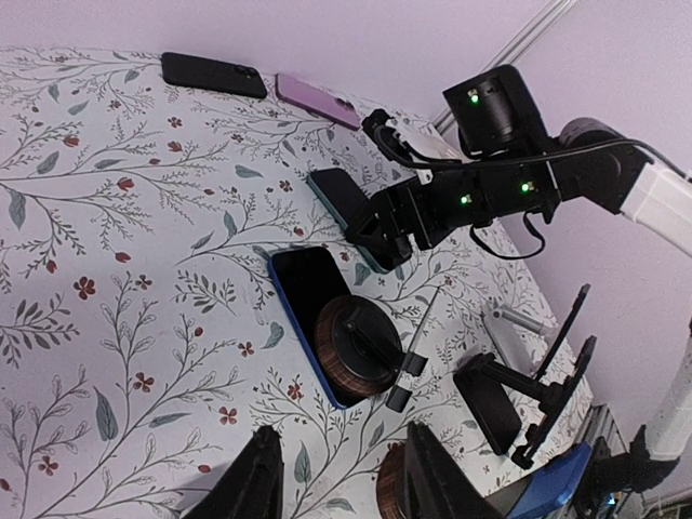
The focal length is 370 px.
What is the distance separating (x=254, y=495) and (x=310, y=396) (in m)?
0.217

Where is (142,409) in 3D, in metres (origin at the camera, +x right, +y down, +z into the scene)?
(-0.129, 0.099, 0.199)

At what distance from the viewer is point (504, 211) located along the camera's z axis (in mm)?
299

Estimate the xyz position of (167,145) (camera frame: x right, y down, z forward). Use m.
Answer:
(-0.174, -0.108, 0.327)

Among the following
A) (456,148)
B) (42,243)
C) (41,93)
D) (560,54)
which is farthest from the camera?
(456,148)

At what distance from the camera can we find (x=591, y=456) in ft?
1.468

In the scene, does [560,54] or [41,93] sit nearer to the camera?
[41,93]

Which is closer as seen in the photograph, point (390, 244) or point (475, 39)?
point (390, 244)

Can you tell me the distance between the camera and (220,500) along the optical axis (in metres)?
0.058

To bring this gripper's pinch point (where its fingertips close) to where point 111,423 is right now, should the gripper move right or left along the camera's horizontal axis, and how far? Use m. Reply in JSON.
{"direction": "left", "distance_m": 0.144}

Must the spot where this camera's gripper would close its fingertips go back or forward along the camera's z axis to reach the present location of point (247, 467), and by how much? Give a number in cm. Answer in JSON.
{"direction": "back", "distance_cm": 2.5}

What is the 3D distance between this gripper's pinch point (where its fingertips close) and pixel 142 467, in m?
0.169

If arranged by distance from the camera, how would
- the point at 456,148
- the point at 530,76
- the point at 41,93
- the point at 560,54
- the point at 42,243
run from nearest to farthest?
the point at 42,243 → the point at 41,93 → the point at 560,54 → the point at 530,76 → the point at 456,148

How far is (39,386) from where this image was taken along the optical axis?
0.539 feet

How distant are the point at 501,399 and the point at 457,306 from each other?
132mm

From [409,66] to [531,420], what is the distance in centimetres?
62.8

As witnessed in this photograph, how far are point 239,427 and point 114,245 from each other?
0.538 feet

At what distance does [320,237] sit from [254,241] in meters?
0.077

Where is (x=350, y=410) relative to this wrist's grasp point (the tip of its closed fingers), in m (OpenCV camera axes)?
(0.006, 0.077, 0.194)

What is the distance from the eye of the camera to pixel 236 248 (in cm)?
31.4

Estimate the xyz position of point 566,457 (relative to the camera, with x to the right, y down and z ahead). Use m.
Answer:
(0.157, 0.143, 0.200)

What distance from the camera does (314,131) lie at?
0.488m

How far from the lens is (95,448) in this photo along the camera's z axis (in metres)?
0.167

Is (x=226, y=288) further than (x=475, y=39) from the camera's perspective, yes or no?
No

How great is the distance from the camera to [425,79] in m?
0.678

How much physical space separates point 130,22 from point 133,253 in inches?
12.26

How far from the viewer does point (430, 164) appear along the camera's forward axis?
1.044 feet
